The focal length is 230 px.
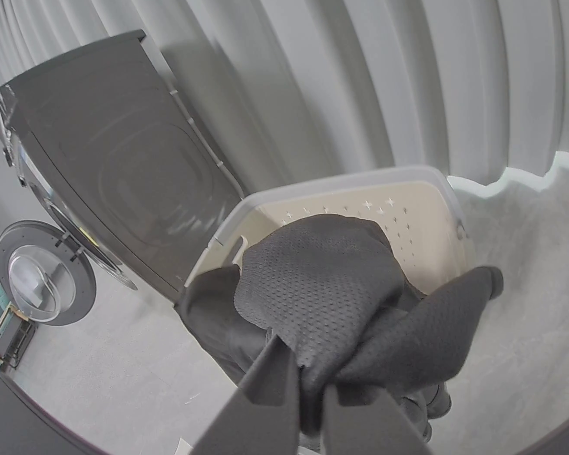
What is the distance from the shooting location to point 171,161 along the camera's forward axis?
0.553m

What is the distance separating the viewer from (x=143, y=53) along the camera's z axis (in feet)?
1.493

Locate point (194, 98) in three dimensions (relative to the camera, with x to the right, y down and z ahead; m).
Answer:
(-0.312, -0.424, 0.661)

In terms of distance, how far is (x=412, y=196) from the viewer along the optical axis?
315 millimetres

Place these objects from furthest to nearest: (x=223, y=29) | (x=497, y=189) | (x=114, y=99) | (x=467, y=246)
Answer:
(x=497, y=189)
(x=223, y=29)
(x=114, y=99)
(x=467, y=246)

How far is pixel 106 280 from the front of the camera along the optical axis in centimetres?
152.4

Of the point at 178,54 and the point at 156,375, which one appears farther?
the point at 156,375

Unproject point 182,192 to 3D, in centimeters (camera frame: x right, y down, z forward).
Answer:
(-27.6, -8.8, 58.1)

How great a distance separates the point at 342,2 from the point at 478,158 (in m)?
0.594

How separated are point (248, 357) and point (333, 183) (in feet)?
0.966

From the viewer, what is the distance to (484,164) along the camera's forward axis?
1.690 feet

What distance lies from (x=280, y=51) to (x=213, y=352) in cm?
74.7

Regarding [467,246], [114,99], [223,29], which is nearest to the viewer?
[467,246]

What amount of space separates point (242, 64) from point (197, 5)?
267 millimetres

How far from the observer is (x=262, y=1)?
0.450 m

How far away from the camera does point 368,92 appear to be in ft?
1.772

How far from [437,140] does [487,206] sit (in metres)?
0.274

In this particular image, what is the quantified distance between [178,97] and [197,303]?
578mm

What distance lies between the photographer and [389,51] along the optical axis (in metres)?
0.415

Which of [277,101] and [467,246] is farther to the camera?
[277,101]

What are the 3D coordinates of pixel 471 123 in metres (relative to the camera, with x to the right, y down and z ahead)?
(0.519, -0.277, 0.459)

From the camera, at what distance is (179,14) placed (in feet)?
1.649

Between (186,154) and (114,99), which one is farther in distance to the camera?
(186,154)
